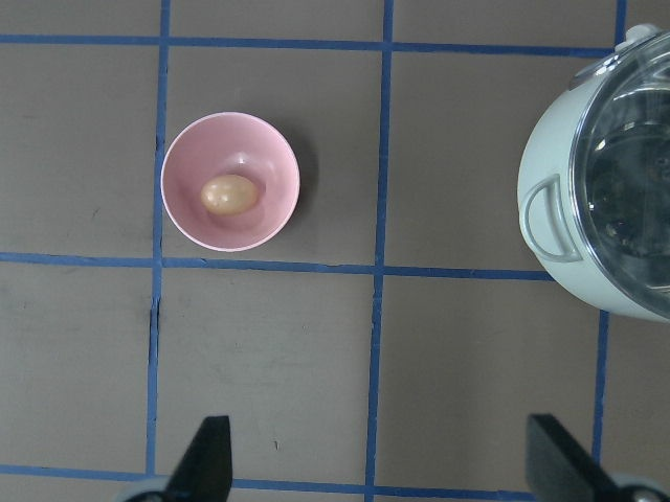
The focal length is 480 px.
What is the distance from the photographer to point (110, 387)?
527mm

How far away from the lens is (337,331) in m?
0.519

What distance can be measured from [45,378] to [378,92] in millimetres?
477

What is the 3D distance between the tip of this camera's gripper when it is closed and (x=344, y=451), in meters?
0.393

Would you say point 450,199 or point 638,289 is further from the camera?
point 450,199

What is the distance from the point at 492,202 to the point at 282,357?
0.279 meters

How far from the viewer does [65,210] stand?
1.725ft

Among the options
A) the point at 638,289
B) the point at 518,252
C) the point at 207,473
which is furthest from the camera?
the point at 518,252

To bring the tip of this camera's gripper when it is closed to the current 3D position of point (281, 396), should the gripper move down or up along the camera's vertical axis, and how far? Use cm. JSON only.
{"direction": "down", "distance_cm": 10.0}

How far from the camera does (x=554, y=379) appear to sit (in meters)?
0.513

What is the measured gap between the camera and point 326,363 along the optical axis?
520 millimetres

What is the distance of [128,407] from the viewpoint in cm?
52.6

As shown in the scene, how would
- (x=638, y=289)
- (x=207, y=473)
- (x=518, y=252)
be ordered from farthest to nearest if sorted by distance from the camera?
(x=518, y=252) → (x=638, y=289) → (x=207, y=473)

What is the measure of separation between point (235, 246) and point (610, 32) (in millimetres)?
450

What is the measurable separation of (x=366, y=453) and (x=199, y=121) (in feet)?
1.256

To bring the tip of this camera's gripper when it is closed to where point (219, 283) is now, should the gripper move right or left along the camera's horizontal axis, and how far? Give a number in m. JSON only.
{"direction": "left", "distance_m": 0.141}

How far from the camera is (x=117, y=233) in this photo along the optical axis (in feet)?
1.722

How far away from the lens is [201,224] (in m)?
0.494

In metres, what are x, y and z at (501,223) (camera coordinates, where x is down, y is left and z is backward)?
(-0.028, -0.172, -0.512)

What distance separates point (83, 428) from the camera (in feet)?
1.733

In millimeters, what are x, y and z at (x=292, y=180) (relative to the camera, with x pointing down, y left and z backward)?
(-69, 46, -476)

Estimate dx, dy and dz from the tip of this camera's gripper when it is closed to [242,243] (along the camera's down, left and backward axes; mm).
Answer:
(-65, 108, -318)

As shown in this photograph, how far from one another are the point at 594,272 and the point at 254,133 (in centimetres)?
32.9

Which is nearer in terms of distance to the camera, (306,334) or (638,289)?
(638,289)

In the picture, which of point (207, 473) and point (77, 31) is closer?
point (207, 473)

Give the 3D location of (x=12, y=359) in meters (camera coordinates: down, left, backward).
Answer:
(0.120, 0.360, -0.529)

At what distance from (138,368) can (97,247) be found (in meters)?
0.139
